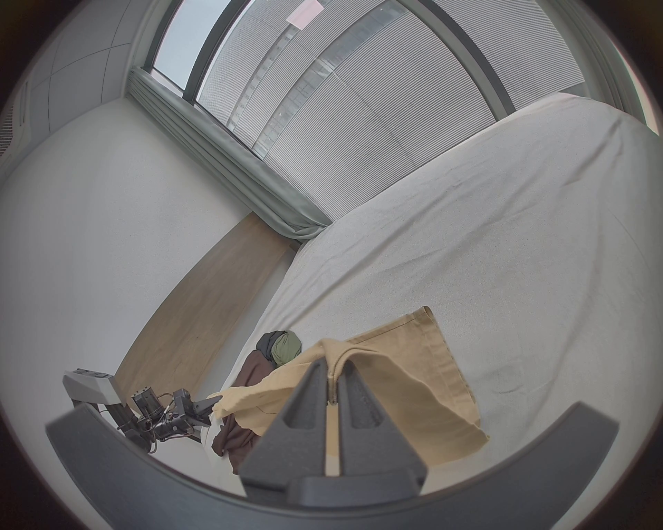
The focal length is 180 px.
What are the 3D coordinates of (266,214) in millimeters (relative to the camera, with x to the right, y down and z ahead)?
(-467, -369, 1214)

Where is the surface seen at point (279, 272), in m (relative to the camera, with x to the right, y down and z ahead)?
(-0.379, 0.052, 1.286)

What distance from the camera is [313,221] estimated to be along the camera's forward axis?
1.271 metres

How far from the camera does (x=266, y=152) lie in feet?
3.673

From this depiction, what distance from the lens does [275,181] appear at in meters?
1.109

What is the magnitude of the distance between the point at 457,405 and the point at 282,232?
4.282 ft

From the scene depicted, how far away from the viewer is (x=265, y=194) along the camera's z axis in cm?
114.6

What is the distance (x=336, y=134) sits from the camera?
0.930 meters

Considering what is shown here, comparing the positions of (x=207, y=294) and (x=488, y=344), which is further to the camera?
(x=207, y=294)

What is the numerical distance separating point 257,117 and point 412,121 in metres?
0.991

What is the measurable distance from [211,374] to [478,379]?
1.063 metres

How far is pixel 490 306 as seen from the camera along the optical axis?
21.1cm

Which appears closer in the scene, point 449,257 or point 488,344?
point 488,344

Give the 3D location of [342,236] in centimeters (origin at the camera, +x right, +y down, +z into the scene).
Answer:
(5.7, -14.9, 90.6)

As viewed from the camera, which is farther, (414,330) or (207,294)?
(207,294)

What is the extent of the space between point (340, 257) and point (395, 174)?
0.681 metres

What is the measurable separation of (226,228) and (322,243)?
2.249ft

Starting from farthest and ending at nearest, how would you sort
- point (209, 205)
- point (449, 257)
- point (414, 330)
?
point (209, 205), point (449, 257), point (414, 330)

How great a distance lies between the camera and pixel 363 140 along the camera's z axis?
0.913 metres

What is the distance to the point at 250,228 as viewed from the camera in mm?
1202

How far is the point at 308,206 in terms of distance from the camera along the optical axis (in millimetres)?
1226

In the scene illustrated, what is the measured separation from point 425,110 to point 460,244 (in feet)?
2.929

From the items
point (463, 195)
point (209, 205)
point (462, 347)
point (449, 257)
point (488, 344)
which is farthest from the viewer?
point (209, 205)
